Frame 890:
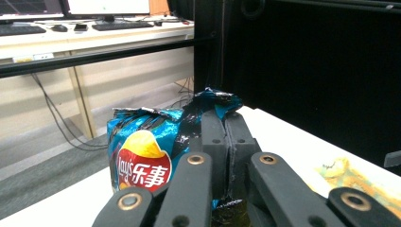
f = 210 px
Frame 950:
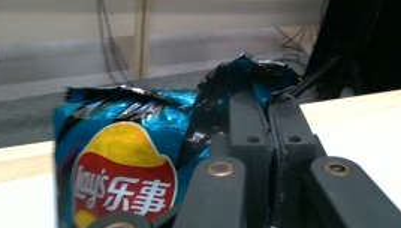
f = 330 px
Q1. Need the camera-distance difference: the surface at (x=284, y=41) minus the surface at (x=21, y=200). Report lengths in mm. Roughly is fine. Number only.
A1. 1894

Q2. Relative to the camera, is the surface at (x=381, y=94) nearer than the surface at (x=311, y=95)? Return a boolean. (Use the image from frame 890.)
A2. True

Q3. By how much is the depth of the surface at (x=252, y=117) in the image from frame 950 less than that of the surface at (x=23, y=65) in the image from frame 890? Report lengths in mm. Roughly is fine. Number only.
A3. 690

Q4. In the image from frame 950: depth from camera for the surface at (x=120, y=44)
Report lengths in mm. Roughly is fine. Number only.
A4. 1564

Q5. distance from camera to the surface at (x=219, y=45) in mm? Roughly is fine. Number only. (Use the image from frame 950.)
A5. 2015

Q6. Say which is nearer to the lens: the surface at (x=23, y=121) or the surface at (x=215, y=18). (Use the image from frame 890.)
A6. surface at (x=23, y=121)

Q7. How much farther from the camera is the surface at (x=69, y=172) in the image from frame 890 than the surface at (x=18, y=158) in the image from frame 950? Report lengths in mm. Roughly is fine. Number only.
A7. 915

